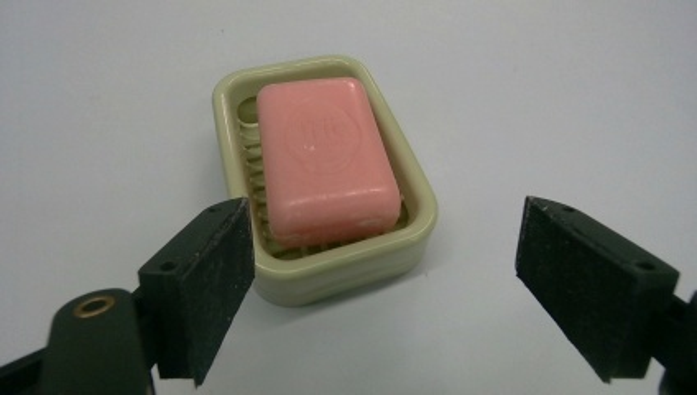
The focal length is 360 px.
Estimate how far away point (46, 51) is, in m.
0.240
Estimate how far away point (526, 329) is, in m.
0.157
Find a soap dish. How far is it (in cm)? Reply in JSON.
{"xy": [303, 275], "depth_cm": 13.6}
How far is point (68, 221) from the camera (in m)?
0.176
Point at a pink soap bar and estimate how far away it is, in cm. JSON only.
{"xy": [332, 193], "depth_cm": 14.3}
